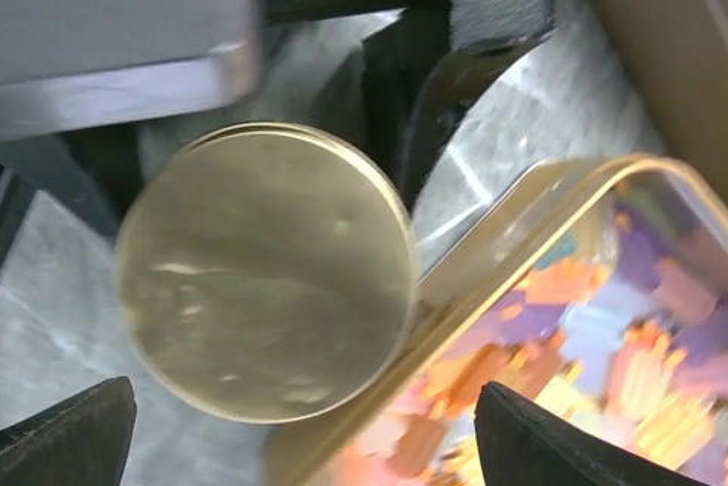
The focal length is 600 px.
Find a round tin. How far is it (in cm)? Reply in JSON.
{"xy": [267, 252], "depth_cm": 15.9}
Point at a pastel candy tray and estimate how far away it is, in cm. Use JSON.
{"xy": [608, 293], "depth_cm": 22.7}
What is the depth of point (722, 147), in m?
0.197
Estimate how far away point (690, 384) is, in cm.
23.7
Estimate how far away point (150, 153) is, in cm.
21.3
